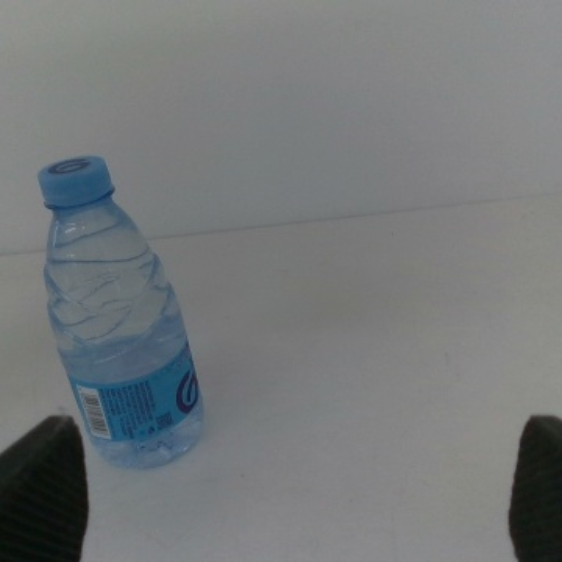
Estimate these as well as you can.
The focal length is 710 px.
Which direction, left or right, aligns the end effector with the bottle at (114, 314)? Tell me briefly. Measured against the claw, the bottle at (114, 314) lies left.
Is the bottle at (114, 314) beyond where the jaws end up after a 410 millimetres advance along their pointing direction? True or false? False
